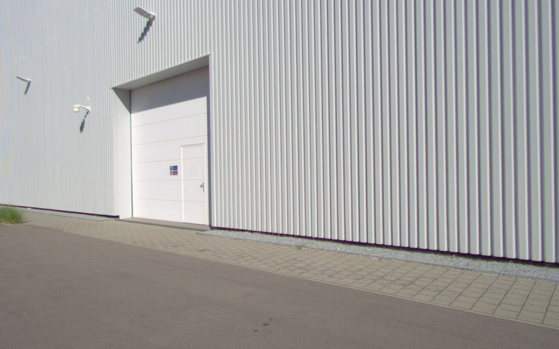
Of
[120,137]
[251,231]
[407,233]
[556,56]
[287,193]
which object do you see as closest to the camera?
[556,56]

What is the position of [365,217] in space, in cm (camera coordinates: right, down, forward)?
(152, 75, 690)

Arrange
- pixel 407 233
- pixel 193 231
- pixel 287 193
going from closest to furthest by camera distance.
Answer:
pixel 407 233 → pixel 287 193 → pixel 193 231

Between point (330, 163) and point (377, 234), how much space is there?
5.12 feet

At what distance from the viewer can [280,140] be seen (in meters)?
8.08

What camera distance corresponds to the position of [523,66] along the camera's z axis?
17.8 ft

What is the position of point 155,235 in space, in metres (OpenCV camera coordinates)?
(-3.04, 1.47, 9.23)

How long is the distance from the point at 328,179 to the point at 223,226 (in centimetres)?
313

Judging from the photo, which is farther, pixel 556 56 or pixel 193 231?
pixel 193 231

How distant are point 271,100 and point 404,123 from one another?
2.95 meters

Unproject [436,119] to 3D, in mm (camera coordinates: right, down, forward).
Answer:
(2441, -833, 6121)

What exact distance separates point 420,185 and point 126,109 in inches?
409

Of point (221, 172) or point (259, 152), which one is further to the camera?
point (221, 172)

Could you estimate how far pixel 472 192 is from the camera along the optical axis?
19.3 feet

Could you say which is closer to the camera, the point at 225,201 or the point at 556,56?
the point at 556,56

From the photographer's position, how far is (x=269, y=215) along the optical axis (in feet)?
27.1

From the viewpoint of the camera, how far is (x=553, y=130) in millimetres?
5235

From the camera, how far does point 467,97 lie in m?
5.89

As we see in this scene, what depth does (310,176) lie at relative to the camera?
25.0ft

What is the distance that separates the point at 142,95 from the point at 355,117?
8.33m

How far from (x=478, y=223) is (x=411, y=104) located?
2.07 metres

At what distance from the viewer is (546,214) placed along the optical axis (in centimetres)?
528

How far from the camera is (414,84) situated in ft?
20.8
